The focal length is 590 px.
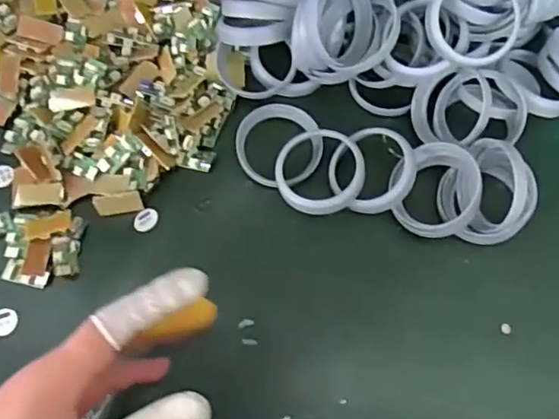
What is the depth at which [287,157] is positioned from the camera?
15.68 inches

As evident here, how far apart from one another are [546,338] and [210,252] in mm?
218

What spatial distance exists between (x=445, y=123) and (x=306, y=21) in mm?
124

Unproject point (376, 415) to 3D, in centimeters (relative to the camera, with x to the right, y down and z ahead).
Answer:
(5.7, 12.0, 34.6)

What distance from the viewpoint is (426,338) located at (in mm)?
363

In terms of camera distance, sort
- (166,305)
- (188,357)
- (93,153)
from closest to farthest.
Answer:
(166,305)
(188,357)
(93,153)

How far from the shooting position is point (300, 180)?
404 millimetres

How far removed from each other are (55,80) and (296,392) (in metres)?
0.288

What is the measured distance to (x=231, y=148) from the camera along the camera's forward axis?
416mm

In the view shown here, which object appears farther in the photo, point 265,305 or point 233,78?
point 233,78

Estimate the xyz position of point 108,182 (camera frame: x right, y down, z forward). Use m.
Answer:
(-0.118, -0.019, 0.416)

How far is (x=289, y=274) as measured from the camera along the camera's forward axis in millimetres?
388

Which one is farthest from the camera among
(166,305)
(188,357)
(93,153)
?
(93,153)

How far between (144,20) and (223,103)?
0.346 feet

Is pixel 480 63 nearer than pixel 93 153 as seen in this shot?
Yes

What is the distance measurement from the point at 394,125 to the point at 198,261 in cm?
17.2

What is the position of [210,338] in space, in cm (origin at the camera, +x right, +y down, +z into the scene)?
(-4.2, 7.9, 36.8)

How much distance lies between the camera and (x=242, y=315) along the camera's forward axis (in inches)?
14.88

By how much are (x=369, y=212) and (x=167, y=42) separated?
8.30 inches

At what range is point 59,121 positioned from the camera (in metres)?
0.431

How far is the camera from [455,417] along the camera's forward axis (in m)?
0.342

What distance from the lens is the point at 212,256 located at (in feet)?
1.283
